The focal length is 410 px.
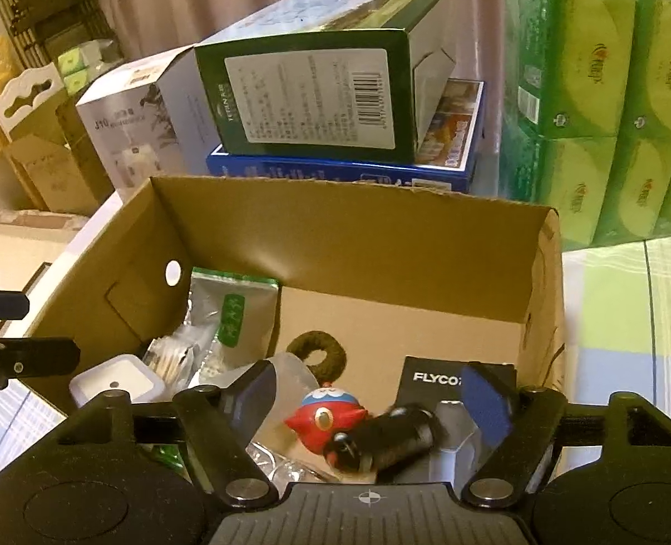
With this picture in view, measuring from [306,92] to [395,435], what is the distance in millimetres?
273

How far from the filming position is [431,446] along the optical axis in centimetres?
22.7

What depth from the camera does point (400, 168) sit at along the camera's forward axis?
1.159 feet

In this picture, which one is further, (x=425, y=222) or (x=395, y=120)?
(x=395, y=120)

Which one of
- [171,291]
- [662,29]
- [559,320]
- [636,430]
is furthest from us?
[171,291]

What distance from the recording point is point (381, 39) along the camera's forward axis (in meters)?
0.271

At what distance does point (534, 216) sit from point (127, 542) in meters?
0.262

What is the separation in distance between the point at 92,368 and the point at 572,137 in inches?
16.58

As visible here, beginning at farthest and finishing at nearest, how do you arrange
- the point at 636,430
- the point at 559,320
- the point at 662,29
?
the point at 662,29, the point at 559,320, the point at 636,430

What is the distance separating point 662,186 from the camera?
310 millimetres

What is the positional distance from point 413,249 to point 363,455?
0.154 meters

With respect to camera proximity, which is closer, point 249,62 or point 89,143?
point 249,62

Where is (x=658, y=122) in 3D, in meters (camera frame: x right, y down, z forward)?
(0.276, -0.131, 0.262)

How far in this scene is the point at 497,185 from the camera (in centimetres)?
43.6

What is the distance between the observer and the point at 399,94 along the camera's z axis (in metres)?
0.302

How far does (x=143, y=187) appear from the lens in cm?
33.6

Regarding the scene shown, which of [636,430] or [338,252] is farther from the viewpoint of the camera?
[338,252]

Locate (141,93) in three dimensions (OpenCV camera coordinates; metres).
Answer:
(-0.225, -0.202, 0.408)

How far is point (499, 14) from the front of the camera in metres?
0.993

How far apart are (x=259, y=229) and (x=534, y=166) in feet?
0.779

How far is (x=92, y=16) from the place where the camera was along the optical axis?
4.523ft

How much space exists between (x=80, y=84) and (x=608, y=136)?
1473 millimetres

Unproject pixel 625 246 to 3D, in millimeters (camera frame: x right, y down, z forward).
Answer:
(302, -28, 360)
